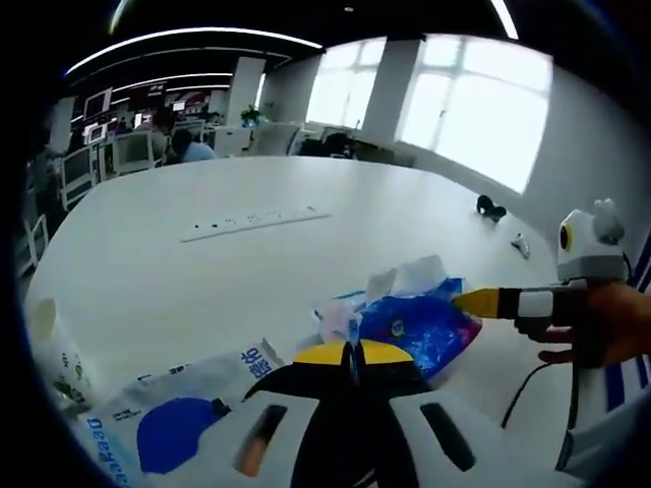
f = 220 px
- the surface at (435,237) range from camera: 46 cm
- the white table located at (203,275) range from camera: 22 cm
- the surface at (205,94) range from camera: 343 cm
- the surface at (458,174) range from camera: 206 cm
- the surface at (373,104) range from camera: 261 cm
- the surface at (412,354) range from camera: 14 cm
